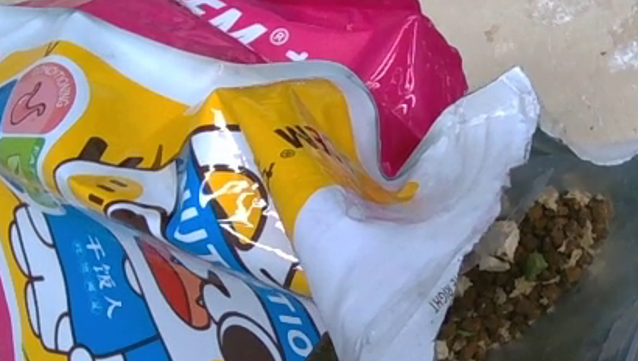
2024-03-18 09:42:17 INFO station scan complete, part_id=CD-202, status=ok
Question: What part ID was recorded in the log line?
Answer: CD-202

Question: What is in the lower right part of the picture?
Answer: It is a pile of small brown pellets mixed with pale flakes.

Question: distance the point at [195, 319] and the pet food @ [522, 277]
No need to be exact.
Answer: 174 millimetres

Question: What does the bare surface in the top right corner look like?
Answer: A pale beige, scuffed surface

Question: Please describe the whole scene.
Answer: A yellow, white and blue bag with cartoon artwork lies crumpled across the left and middle, with its torn white edge folded over. A bright pink package is behind it at the top. At the lower right, small brown pellets and pale flakes sit on something grey, with a pale beige surface above.

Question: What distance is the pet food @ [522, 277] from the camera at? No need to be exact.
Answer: 278 millimetres

